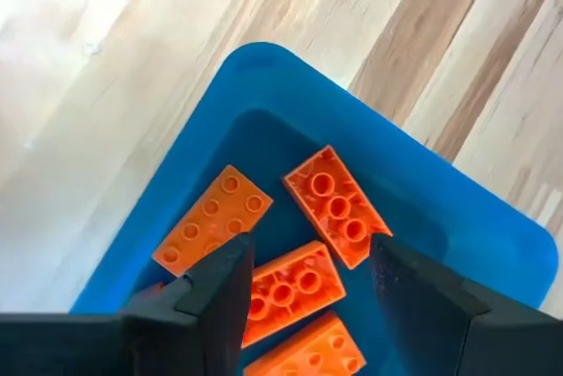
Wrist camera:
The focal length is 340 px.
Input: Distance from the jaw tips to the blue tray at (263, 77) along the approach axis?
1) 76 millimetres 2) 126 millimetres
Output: 1)
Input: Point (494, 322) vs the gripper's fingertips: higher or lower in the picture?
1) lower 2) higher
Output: 1)
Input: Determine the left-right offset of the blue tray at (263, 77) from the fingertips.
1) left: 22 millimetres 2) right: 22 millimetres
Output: 1)
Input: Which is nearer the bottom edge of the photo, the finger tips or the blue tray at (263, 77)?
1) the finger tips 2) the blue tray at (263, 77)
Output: 1)
